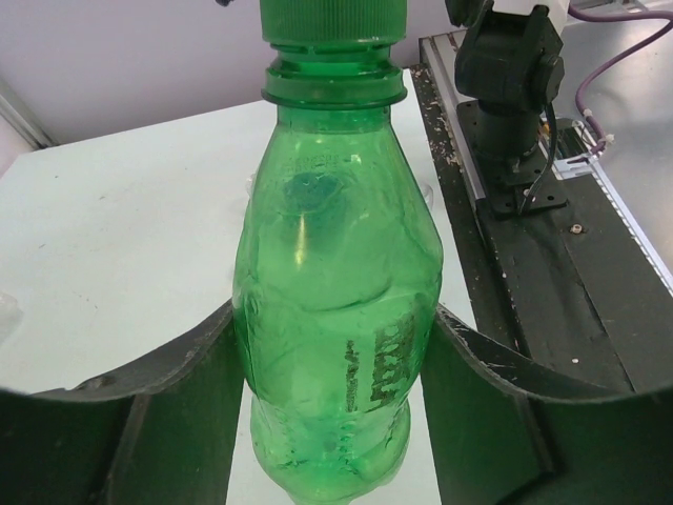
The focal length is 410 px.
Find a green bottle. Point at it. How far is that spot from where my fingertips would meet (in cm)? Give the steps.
Where the fingertips would meet: at (334, 304), depth ≈ 14.9 cm
Green bottle: at (338, 279), depth ≈ 9.7 cm
Forward = object depth − fingertip depth = 9.7 − 14.9 = -5.2 cm
Right of the fingertips ≈ 0.1 cm
Down from the fingertips ≈ -1.2 cm
Straight-line distance = √(forward² + right² + down²) = √((-5.2)² + 0.1² + (-1.2)²) = 5.3 cm
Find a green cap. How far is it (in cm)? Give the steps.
Pixel: (309, 23)
Edges: (262, 23), (405, 23)
Apparent size = 405 − 262 = 143 px
Real size ≈ 3.0 cm
Distance from the camera = focal length × real size / apparent size = 410 × 3.0 / 143 = 8.6 cm
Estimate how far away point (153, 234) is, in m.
0.514
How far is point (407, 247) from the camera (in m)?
0.102
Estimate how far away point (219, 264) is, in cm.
45.5
